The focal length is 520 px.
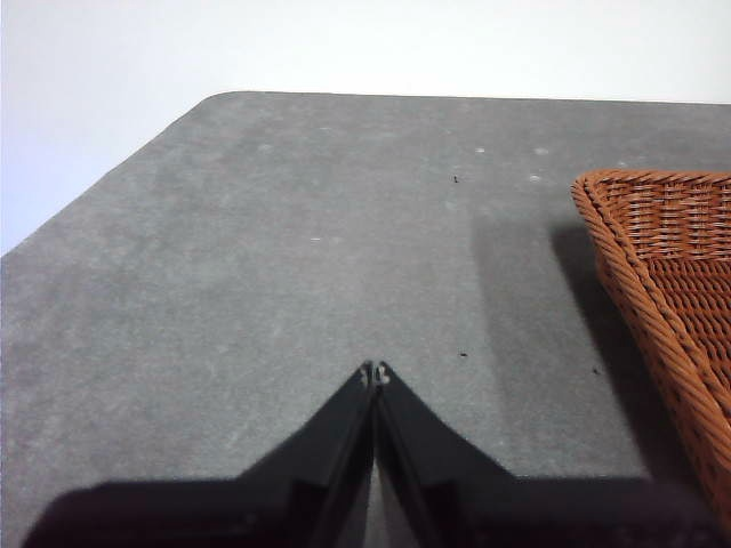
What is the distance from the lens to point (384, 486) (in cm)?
11.1

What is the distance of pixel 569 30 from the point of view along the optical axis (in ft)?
2.170

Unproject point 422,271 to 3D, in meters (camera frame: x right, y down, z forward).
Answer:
(0.034, -0.003, 0.369)

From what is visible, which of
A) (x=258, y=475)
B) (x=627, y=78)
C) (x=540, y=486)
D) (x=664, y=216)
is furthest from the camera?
(x=627, y=78)

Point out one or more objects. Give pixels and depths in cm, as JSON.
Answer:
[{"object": "basket", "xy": [668, 275], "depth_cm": 34.8}]

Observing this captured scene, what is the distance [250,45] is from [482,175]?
15.24 inches

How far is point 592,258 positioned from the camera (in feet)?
1.259

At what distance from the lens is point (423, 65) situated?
69.2 cm

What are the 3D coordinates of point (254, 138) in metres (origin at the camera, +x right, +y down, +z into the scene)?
(-0.135, -0.154, 0.587)

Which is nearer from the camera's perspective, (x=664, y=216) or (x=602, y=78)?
(x=664, y=216)

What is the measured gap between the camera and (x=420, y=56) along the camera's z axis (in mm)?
686

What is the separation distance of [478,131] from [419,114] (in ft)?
0.296

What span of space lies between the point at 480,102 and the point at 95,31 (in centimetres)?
51.8

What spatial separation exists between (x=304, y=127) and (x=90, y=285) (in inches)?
13.46

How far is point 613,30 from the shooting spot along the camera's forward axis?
2.163ft

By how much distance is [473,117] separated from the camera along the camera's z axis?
0.650m

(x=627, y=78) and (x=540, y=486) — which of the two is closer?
(x=540, y=486)

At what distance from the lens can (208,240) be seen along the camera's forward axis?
1.308 ft
